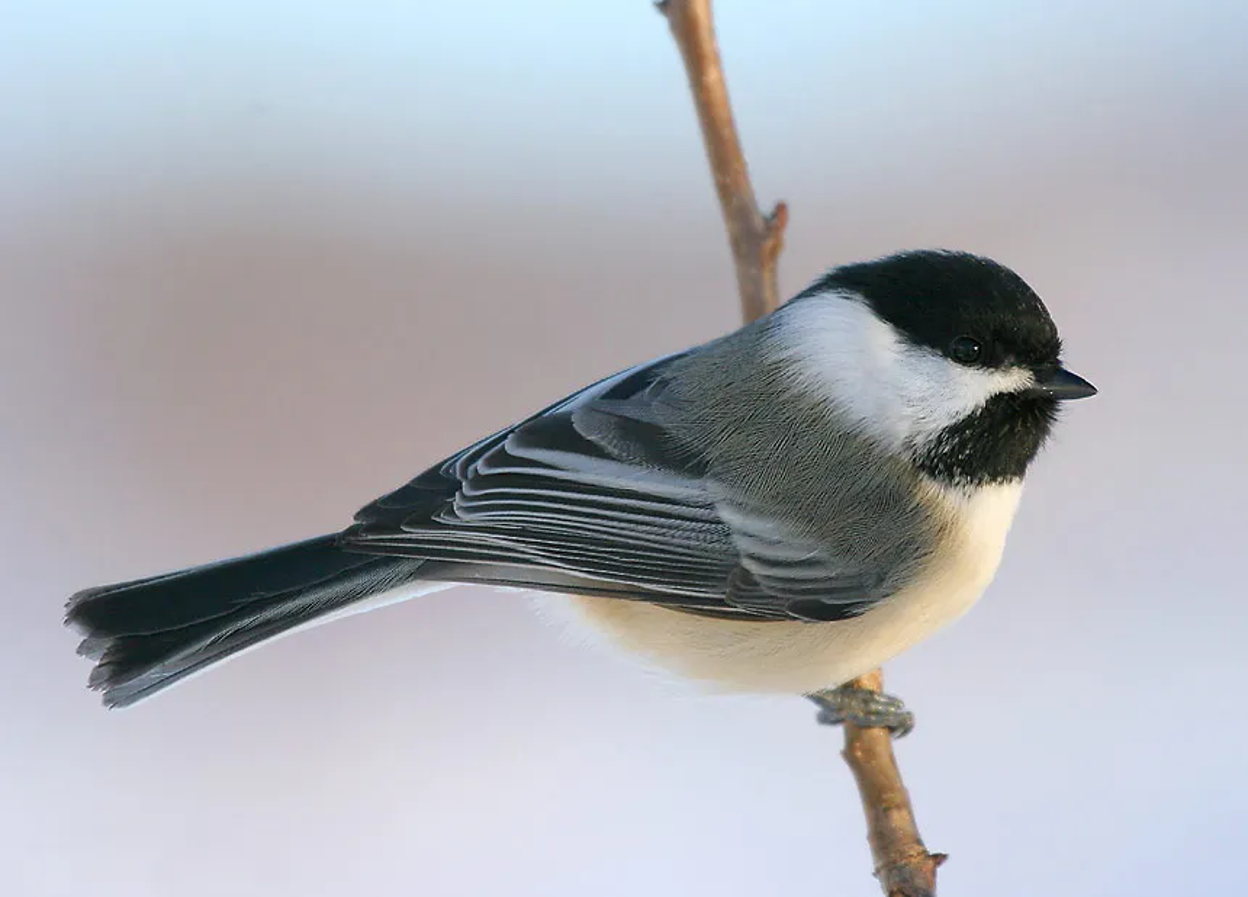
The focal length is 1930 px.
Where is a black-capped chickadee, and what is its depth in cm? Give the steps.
Pixel: (691, 498)
Edge pixels: (81, 650), (1090, 389)
Span in pixels = sqrt((1090 - 81)^2 + (650 - 389)^2) = 1042 px
True span: about 12.8 cm
Depth = focal length * true span / span in pixels = 1930 * 12.8 / 1042 = 23.7 cm
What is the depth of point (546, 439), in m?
0.246
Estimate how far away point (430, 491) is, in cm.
24.2
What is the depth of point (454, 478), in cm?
24.4
